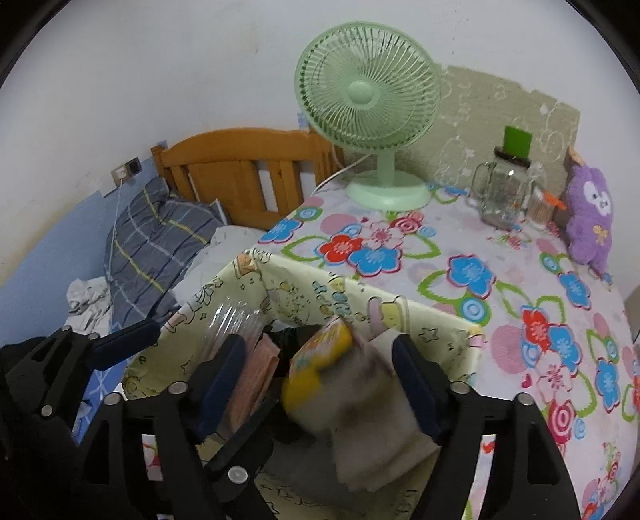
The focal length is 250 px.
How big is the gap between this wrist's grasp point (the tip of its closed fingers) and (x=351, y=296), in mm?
52

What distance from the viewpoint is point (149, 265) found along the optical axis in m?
0.694

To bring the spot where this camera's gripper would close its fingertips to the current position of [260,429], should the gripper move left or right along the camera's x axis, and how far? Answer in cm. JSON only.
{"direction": "left", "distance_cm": 2.5}

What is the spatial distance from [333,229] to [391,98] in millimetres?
224

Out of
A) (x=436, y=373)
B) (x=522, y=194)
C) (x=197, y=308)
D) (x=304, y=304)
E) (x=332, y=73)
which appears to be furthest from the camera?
(x=522, y=194)

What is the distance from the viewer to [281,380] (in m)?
0.170

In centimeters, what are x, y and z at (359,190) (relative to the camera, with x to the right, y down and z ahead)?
(7.9, -16.1, 45.1)

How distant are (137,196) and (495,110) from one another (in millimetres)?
1350

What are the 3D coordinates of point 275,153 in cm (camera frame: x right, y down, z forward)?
(-12.0, -33.8, 62.8)

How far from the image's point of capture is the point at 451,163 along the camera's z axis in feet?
1.491

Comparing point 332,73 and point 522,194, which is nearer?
point 332,73

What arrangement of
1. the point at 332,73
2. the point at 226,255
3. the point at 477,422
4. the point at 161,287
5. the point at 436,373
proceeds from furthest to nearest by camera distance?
the point at 161,287, the point at 226,255, the point at 332,73, the point at 436,373, the point at 477,422

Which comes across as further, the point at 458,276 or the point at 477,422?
the point at 458,276

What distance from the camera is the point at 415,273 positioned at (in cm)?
30.3

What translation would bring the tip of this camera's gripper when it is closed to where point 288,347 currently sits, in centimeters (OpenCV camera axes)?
(-2.5, 2.4, 6.6)

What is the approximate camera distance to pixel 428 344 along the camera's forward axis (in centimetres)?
15.5

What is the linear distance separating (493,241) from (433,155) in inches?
9.95

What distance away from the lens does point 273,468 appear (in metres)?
0.150

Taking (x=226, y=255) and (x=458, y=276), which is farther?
(x=226, y=255)

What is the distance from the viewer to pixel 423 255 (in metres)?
0.328

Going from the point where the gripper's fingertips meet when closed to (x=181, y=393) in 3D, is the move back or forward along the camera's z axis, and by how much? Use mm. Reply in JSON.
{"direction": "back", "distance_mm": 63}

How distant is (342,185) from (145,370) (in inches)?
19.47

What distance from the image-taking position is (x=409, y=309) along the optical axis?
150mm

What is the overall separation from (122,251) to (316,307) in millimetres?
930

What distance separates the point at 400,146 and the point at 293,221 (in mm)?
222

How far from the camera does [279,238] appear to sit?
39.1 cm

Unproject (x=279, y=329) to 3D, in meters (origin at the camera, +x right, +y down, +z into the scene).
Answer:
(-0.040, 0.057, 0.249)
